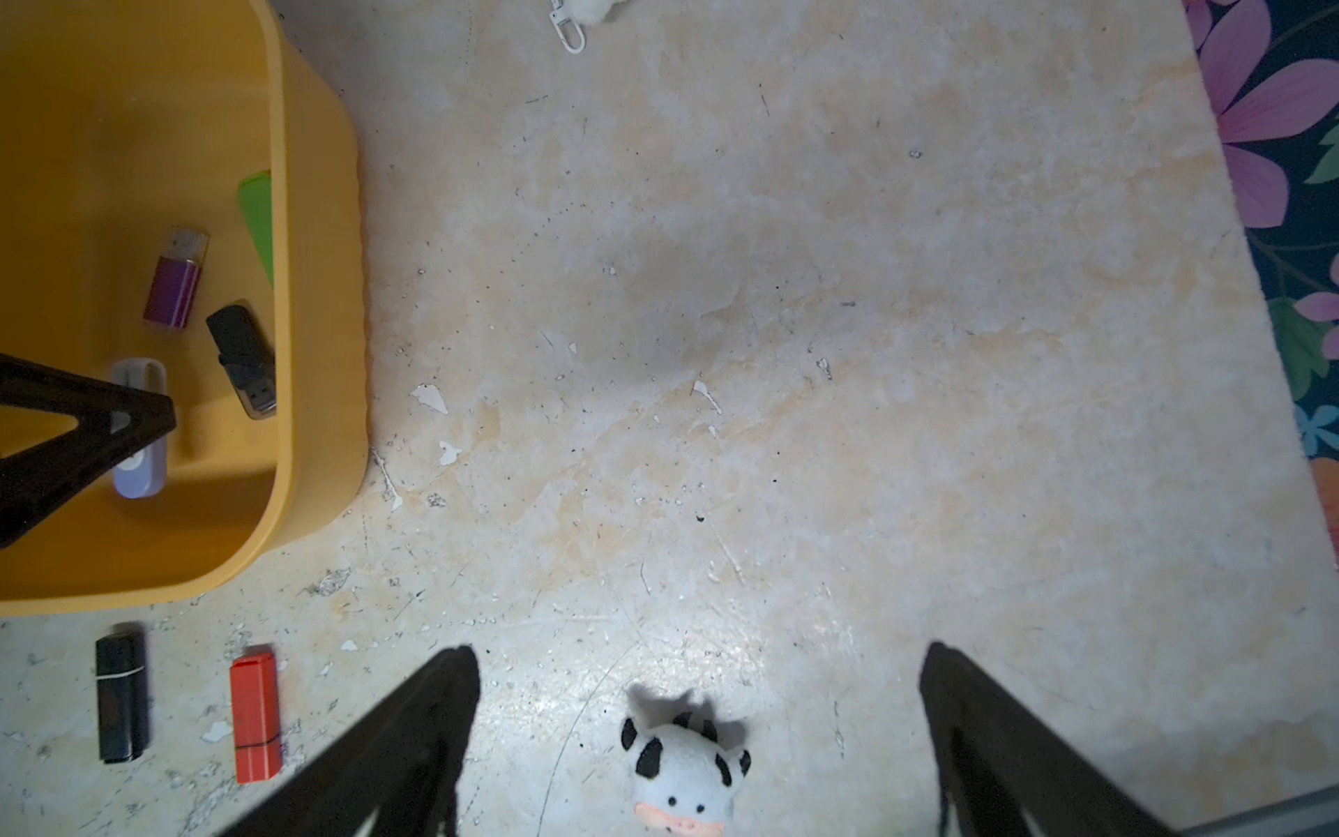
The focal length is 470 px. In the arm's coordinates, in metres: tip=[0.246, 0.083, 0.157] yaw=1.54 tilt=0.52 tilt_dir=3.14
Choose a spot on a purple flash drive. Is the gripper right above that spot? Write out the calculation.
Purple flash drive: pixel (183, 254)
Going straight down, the gripper lands at: (683, 535)
Gap right in the picture ≈ -0.257 m
Gap up in the picture ≈ 0.131 m
Picture right, in the arm's axes = (cos(yaw), sin(yaw)) = (cos(1.54), sin(1.54)) = (0.031, 1.000)
Picture up, in the arm's axes = (-sin(yaw), cos(yaw)) = (-1.000, 0.031)
Move = gap right × picture right + gap up × picture up = -0.257 × (0.031, 1.000) + 0.131 × (-1.000, 0.031) = (-0.139, -0.253) m
Goal = tip + move = (0.246, 0.083) + (-0.139, -0.253) = (0.107, -0.170) m
Length of the move = √((-0.139)² + (-0.253)²) = 0.289 m
Lined up (within 0.02 m)? 0.289 ≥ 0.02, so no
